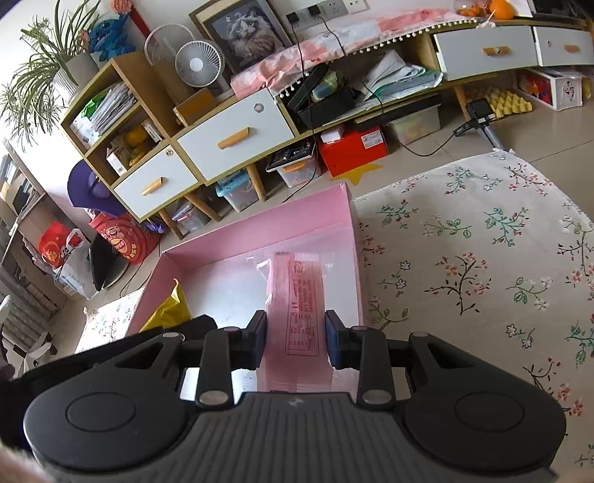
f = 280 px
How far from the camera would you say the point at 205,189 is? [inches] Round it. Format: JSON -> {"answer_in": 41}
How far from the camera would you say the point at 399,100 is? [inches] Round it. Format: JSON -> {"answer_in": 29}
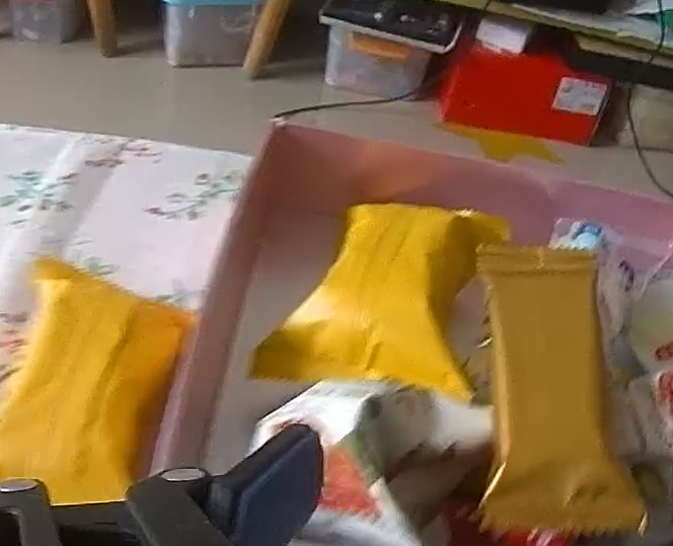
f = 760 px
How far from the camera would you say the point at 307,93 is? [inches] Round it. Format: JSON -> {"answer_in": 41}
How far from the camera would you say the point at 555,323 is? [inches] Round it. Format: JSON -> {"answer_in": 9}
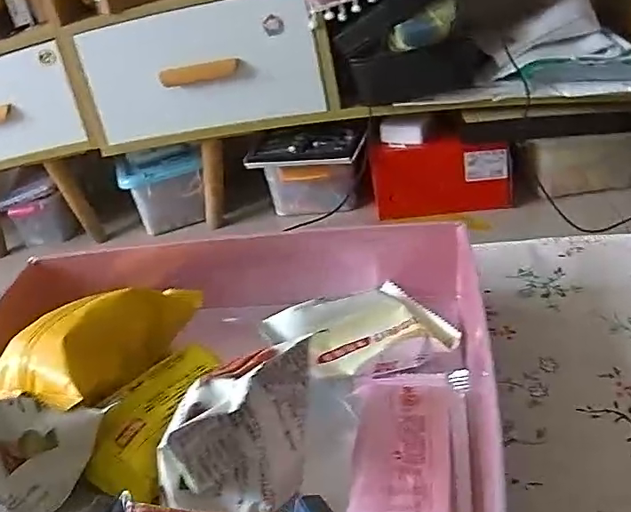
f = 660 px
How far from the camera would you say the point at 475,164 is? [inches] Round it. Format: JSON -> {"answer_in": 40}
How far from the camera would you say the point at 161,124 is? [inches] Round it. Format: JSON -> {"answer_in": 40}
